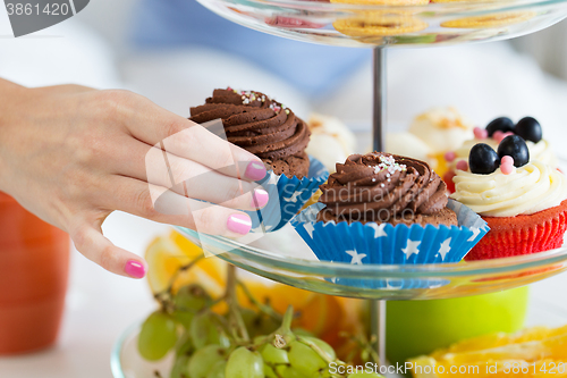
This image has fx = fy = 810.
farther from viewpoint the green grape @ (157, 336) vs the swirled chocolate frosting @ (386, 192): The green grape
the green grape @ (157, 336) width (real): 2 cm
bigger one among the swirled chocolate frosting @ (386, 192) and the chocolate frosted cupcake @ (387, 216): The chocolate frosted cupcake
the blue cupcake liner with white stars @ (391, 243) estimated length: 7 cm
